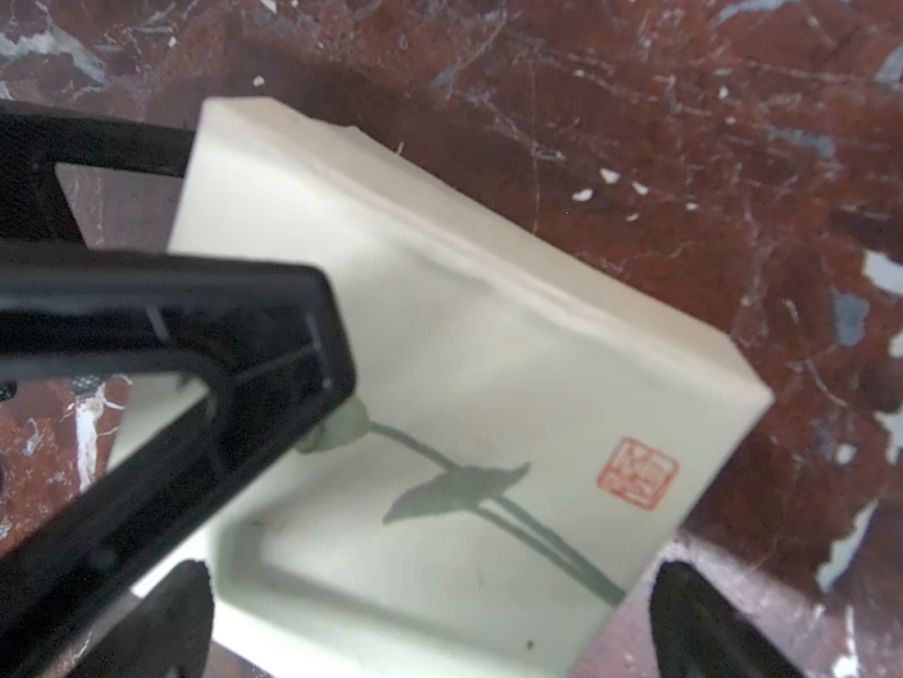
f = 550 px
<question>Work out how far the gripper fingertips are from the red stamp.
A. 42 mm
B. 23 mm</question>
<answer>A</answer>
